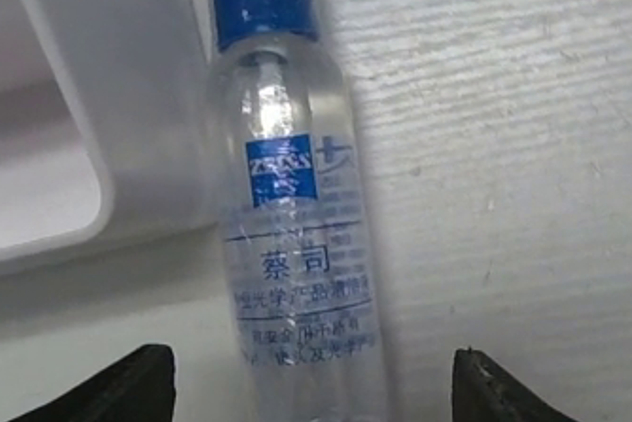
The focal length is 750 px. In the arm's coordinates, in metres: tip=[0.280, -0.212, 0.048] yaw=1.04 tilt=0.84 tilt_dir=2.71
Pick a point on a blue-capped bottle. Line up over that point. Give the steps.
Blue-capped bottle: at (298, 237)
Spot straight below the gripper: (317, 356)
Gap right in the picture ≈ -0.004 m
Gap up in the picture ≈ 0.025 m
Picture right, in the arm's axes = (cos(yaw), sin(yaw)) = (cos(1.04), sin(1.04)) = (0.506, 0.862)
Picture up, in the arm's axes = (-sin(yaw), cos(yaw)) = (-0.862, 0.506)
Move = gap right * picture right + gap up * picture up = -0.004 * (0.506, 0.862) + 0.025 * (-0.862, 0.506) = (-0.024, 0.009) m
Goal = tip + move = (0.280, -0.212) + (-0.024, 0.009) = (0.256, -0.203) m
Distance to move = sqrt((-0.024)^2 + 0.009^2) = 0.026 m
Lined up before moving (within 0.02 m)? 0.026 >= 0.02, so no
